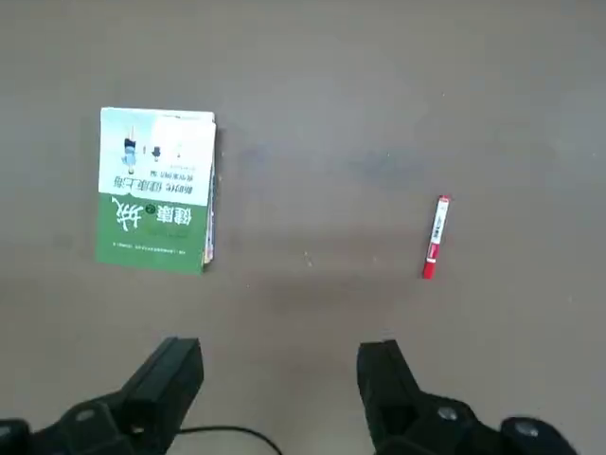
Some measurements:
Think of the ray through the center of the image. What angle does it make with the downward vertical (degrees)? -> roughly 8 deg
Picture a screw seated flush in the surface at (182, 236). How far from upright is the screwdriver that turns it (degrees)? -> roughly 3 deg
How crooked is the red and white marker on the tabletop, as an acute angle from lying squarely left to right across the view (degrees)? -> roughly 81 deg
